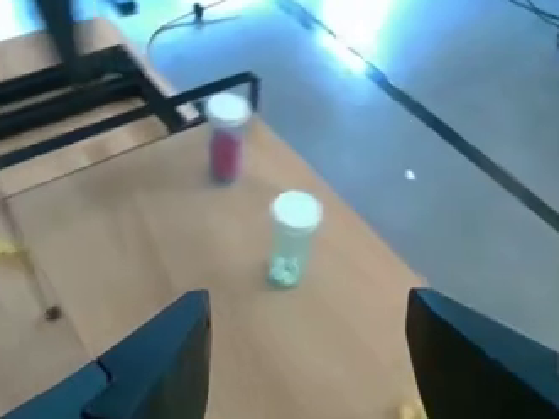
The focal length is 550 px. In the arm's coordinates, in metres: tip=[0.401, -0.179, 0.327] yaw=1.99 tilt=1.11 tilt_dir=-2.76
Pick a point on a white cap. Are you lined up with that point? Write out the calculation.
White cap: at (294, 208)
Where the gripper would land if lowered straight down: below the picture
Offset right in the picture ~ 0.015 m
Offset up in the picture ~ 0.145 m
Picture right, in the arm's axes = (cos(yaw), sin(yaw)) = (cos(1.99), sin(1.99)) = (-0.407, 0.913)
Picture up, in the arm's axes = (-sin(yaw), cos(yaw)) = (-0.913, -0.407)
Move = offset right * picture right + offset up * picture up = 0.015 * (-0.407, 0.913) + 0.145 * (-0.913, -0.407) = (-0.138, -0.045) m
New position = tip + move = (0.401, -0.179) + (-0.138, -0.045) = (0.263, -0.224) m
Length of the move = sqrt((-0.138)**2 + (-0.045)**2) = 0.145 m
Lined up (within 0.02 m)? 0.145 >= 0.02, so no
